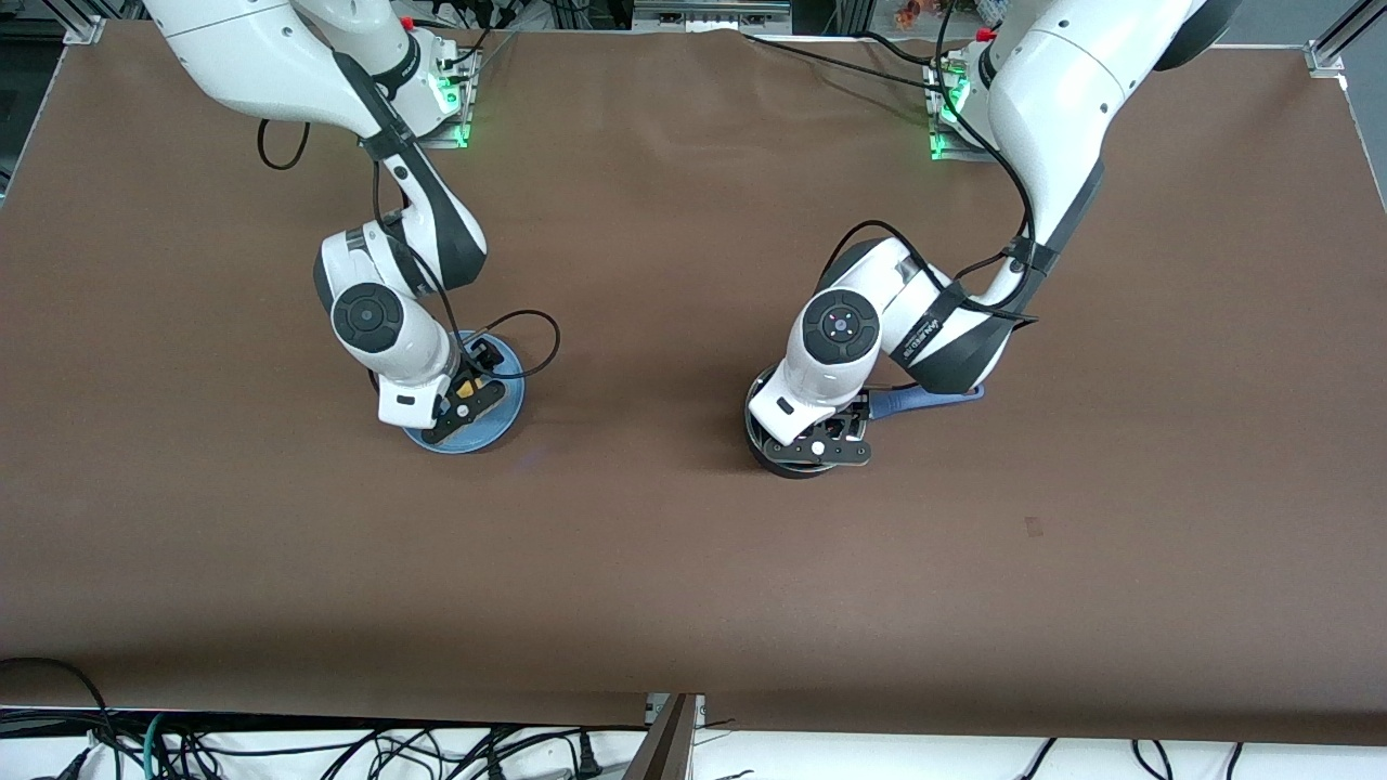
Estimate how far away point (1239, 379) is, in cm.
112.0
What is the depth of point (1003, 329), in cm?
65.4
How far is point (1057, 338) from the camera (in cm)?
113.9
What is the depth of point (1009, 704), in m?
0.961
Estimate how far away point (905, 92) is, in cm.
128.9
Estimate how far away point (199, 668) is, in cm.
97.8
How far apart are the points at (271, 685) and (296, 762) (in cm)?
10.7
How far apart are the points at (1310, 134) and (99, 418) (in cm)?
210.4
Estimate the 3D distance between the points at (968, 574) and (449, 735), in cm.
75.6
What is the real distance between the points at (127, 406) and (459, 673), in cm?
68.4
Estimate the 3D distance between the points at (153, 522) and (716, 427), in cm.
84.5
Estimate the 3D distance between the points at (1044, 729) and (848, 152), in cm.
94.7
